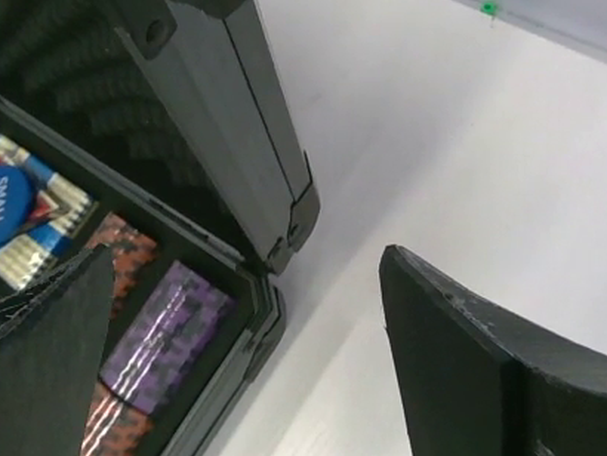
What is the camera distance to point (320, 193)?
35.4cm

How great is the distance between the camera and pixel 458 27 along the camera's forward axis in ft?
1.21

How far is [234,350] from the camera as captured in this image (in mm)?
282

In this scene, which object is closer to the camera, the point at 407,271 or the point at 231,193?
the point at 407,271

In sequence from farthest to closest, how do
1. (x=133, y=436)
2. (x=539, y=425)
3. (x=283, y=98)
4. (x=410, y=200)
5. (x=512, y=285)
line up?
(x=410, y=200), (x=512, y=285), (x=133, y=436), (x=283, y=98), (x=539, y=425)

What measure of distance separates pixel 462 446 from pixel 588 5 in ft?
1.04

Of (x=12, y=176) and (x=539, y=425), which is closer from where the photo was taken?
(x=539, y=425)

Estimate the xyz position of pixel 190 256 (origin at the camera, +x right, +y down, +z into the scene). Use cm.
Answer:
(-5.9, 1.5, 29.8)

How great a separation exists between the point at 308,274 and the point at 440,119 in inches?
4.82

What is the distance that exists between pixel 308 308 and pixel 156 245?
0.306 ft

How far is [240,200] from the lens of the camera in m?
0.21

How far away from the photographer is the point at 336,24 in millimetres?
389

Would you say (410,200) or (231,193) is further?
(410,200)

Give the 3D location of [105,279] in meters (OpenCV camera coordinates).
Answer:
(-0.049, 0.013, 0.141)

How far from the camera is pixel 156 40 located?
0.13 metres

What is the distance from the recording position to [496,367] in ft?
0.28

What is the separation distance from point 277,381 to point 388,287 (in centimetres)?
19.5

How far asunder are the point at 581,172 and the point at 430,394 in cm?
25.2

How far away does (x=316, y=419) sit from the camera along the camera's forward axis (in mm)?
316

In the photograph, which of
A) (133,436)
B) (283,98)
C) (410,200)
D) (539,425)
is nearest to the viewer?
(539,425)

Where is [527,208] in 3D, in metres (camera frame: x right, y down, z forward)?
(0.122, -0.011, 0.325)

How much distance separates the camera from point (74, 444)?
0.389 feet

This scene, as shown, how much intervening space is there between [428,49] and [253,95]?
0.22 meters
